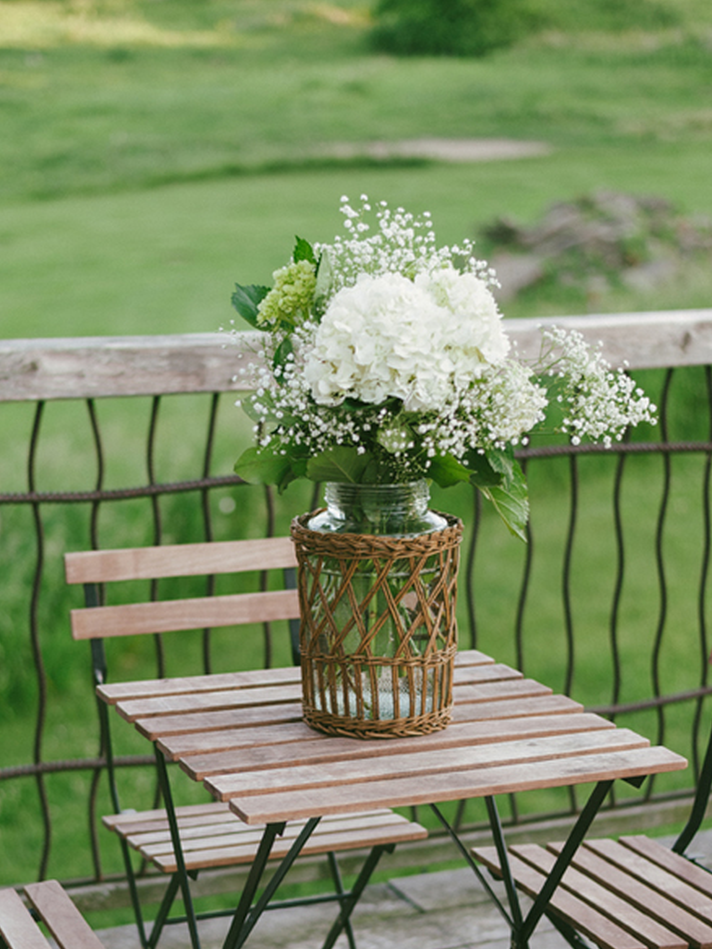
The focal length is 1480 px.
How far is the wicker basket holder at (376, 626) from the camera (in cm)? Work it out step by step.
Edges: (376, 535), (376, 737)
Actual size ≈ 30.2 cm
Size in pixels = 737 - 535 = 202 px
Depth = focal length · actual size / size in pixels = 1480 · 30.2 / 202 = 221.3 cm
